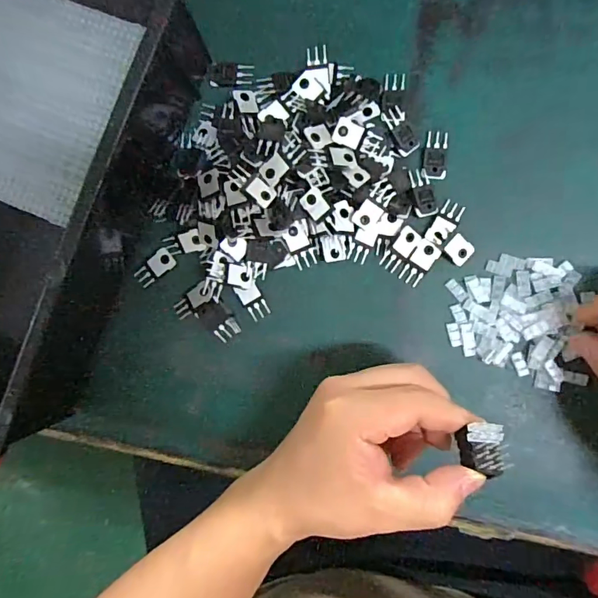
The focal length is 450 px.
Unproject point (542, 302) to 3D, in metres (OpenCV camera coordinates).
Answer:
(0.157, 0.002, 0.293)

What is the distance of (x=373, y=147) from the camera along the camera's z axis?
29.4 cm

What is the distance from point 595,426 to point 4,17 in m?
0.479

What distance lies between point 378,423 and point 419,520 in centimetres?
5.1

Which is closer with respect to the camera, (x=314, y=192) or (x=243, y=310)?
(x=314, y=192)

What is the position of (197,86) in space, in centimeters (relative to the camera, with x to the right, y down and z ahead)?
(-7.2, -15.0, 32.0)

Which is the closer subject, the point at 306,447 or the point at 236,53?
the point at 306,447

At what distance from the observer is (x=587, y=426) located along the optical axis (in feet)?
0.962

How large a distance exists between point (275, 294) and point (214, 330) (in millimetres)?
50

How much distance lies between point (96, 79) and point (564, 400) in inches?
14.74

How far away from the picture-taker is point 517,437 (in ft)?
0.977

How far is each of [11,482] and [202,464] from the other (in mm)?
1030

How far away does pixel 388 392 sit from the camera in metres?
0.236

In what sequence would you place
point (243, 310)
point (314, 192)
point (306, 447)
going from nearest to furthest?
point (306, 447), point (314, 192), point (243, 310)

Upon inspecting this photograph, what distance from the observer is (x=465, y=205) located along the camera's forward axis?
11.84 inches

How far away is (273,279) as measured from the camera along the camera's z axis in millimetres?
309

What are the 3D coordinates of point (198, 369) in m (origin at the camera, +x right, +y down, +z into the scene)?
(-0.071, 0.050, 0.319)

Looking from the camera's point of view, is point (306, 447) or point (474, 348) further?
point (474, 348)

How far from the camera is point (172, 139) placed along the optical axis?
317mm

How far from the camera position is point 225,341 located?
0.315 m

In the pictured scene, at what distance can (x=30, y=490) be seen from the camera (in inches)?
43.47

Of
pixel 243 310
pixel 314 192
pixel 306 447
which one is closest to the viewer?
pixel 306 447
